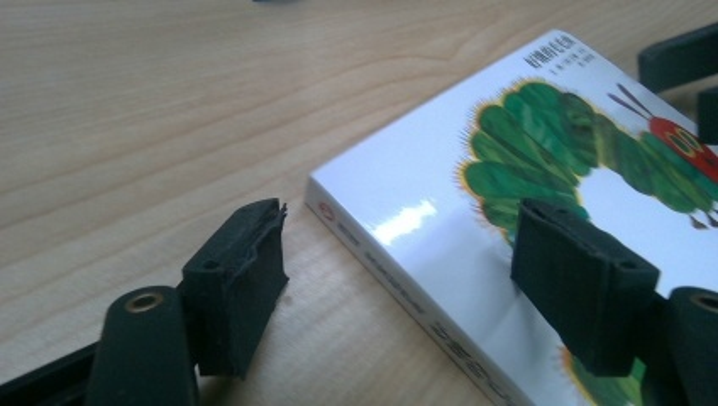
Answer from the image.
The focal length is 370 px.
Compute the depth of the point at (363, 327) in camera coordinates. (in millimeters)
104
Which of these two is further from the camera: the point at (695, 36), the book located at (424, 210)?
point at (695, 36)
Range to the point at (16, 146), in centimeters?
10.7
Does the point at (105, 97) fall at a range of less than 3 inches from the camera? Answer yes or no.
no
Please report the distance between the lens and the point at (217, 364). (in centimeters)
6.8
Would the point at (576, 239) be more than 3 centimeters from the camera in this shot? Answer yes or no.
yes
